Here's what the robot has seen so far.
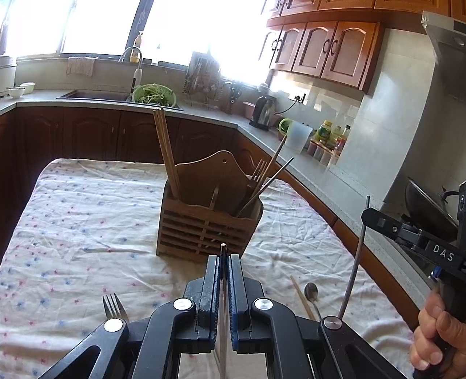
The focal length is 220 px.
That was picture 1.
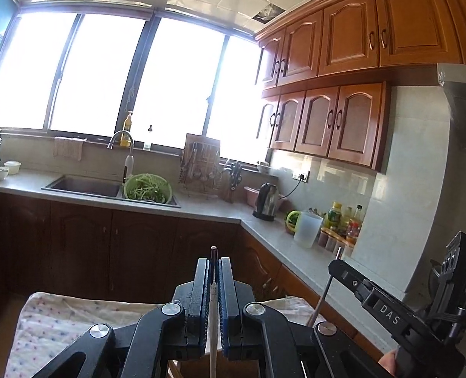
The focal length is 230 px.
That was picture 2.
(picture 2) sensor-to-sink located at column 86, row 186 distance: 132.4 centimeters
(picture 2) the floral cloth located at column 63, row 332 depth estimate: 32.0 centimeters
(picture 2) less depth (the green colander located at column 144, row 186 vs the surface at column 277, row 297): the surface at column 277, row 297
